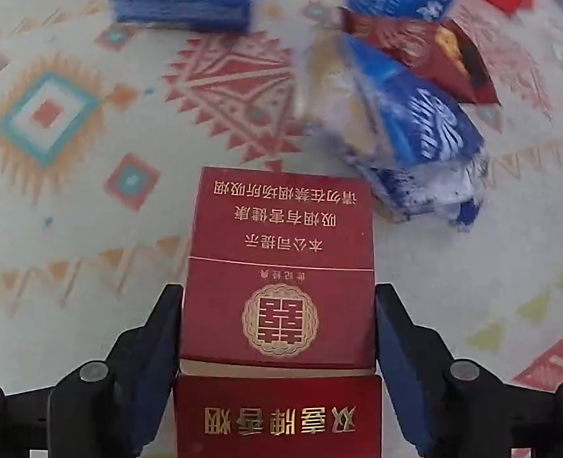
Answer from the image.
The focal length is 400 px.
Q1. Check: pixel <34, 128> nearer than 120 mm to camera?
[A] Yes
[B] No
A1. B

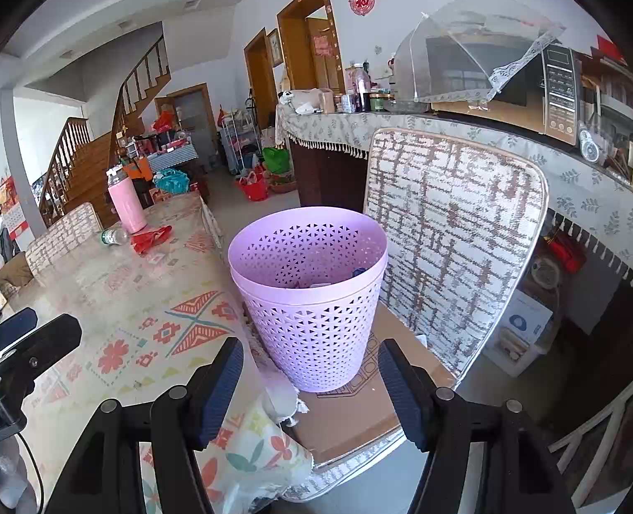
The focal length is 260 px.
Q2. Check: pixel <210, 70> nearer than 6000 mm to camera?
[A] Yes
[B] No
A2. A

